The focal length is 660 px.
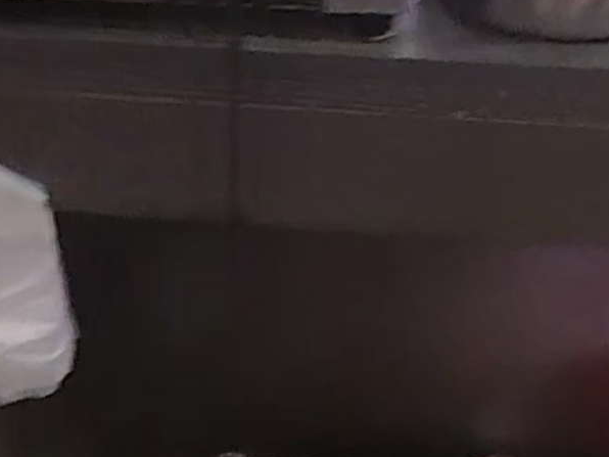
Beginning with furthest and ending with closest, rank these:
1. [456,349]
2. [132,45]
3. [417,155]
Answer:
[456,349], [417,155], [132,45]

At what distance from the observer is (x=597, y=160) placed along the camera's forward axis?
1.457 feet

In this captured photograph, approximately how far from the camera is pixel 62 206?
1.545ft

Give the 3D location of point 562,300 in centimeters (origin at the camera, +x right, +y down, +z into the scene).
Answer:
(31.2, 8.7, 84.7)

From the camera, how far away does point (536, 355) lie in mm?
895

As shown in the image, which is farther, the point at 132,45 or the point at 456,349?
the point at 456,349

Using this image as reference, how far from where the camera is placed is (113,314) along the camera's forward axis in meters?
0.723

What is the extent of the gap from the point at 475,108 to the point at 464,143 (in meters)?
0.027

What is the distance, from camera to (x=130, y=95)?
0.417 metres

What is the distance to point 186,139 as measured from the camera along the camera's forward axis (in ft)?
1.445

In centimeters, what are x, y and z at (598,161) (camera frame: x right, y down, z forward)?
(18.6, -4.3, 44.5)

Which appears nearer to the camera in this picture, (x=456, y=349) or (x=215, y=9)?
(x=215, y=9)

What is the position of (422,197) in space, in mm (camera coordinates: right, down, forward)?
(81, -21, 472)

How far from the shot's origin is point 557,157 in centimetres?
44.5

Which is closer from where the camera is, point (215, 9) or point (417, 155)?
point (215, 9)

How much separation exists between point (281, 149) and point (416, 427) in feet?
2.032

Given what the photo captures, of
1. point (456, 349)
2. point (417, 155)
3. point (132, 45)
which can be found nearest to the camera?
point (132, 45)

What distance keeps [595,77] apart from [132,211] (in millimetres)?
312

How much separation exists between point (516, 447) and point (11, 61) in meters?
0.852

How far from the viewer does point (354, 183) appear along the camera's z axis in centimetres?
46.4

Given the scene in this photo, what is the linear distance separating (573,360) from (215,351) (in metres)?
0.464

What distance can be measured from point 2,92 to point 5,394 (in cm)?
25.7

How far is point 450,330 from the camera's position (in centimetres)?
86.0
